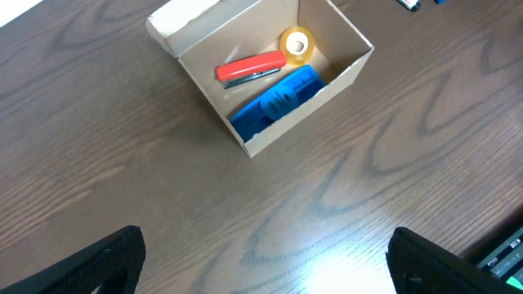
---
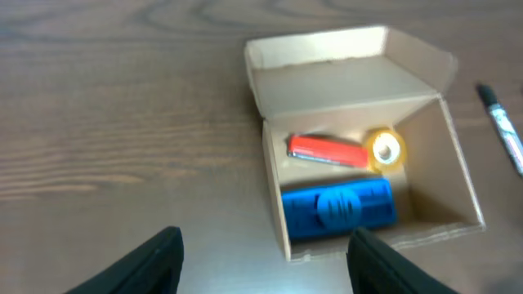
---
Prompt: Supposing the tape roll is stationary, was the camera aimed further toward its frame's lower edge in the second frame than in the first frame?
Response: no

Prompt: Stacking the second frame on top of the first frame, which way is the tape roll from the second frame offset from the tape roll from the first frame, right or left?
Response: right

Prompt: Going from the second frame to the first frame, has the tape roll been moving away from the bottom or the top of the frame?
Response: the bottom

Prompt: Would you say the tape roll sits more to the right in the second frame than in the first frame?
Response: yes

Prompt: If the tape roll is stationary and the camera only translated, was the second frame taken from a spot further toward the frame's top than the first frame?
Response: yes

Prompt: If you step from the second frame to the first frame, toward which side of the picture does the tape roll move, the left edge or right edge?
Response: left edge

